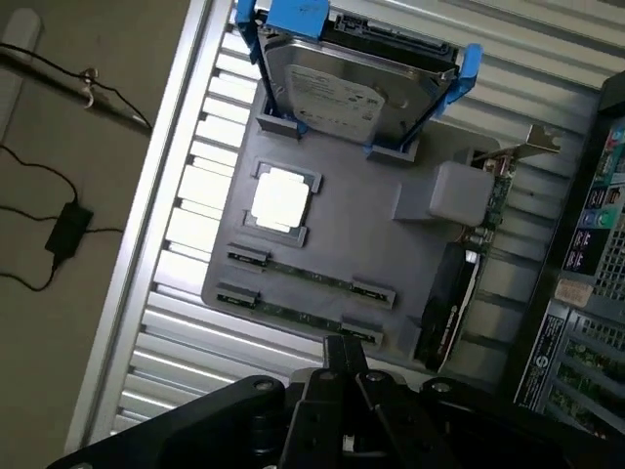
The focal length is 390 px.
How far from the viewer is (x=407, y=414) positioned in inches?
3.38

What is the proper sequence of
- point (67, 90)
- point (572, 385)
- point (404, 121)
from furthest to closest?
point (67, 90)
point (572, 385)
point (404, 121)

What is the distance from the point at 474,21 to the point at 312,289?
0.28 meters

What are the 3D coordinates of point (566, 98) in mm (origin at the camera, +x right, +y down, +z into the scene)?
(225, -124, 335)

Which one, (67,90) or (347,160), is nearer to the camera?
(347,160)

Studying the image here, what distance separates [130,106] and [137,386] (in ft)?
3.62

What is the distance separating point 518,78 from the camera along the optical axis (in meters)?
0.34

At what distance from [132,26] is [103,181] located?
1.636ft

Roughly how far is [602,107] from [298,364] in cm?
33.6

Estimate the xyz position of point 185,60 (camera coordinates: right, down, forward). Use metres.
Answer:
(-0.112, -0.158, 0.337)

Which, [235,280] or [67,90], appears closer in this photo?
[235,280]

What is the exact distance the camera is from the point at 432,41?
0.598 feet

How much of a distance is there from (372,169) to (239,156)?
0.12 m

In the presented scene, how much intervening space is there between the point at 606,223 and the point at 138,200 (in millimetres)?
383

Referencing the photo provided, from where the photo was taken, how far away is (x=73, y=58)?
3.984ft

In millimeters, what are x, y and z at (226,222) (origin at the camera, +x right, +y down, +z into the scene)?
(-74, -15, 335)

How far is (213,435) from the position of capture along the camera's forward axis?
0.09m

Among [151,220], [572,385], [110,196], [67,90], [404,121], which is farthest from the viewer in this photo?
[110,196]

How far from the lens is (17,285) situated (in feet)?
4.04

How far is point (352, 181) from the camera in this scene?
13.04 inches

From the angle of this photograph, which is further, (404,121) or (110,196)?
(110,196)

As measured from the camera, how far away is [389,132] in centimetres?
27.6

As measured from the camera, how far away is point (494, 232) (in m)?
0.25
